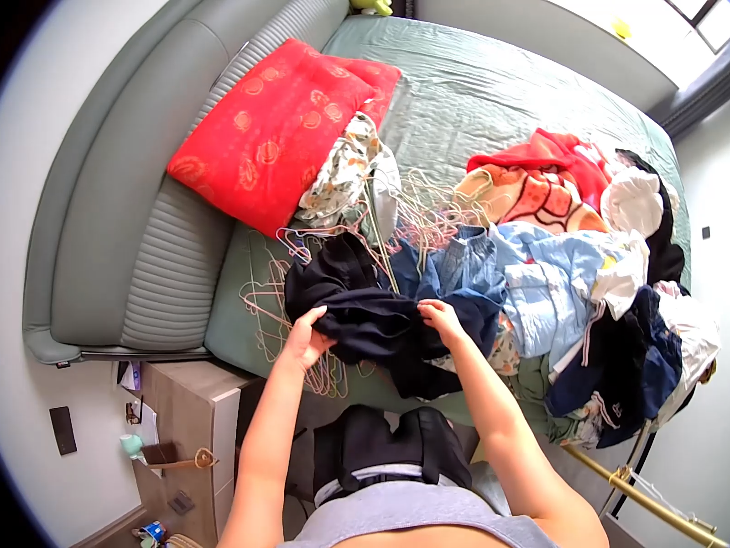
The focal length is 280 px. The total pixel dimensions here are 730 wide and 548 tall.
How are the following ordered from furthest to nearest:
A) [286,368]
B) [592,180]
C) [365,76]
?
[365,76] → [592,180] → [286,368]

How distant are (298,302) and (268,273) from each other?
0.718 ft

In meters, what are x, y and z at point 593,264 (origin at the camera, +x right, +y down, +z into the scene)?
(0.633, -0.029, 0.593)

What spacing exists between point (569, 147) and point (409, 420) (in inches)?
42.60

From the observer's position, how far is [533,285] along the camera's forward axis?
67.3cm

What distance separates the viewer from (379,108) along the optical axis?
87.2cm

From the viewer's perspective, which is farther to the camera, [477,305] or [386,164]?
[386,164]

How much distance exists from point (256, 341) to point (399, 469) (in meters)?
0.62

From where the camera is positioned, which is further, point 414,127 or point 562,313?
point 414,127

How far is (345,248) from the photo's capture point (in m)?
0.77

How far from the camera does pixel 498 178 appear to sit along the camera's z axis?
29.52 inches

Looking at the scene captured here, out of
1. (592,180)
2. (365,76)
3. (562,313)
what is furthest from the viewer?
(365,76)

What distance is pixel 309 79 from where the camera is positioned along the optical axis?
763 mm

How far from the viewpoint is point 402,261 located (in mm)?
762

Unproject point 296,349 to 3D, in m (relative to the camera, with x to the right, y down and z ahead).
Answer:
(-0.112, 0.120, 0.433)

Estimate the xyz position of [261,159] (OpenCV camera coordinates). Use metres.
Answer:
(-0.298, -0.319, 0.709)

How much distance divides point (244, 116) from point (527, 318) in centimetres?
95.1

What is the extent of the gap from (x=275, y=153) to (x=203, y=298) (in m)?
0.49

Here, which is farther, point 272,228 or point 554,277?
point 272,228

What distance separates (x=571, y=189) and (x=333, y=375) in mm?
967

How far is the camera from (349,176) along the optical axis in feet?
2.68

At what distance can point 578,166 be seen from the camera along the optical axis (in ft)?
2.42

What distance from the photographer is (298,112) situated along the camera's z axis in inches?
28.79
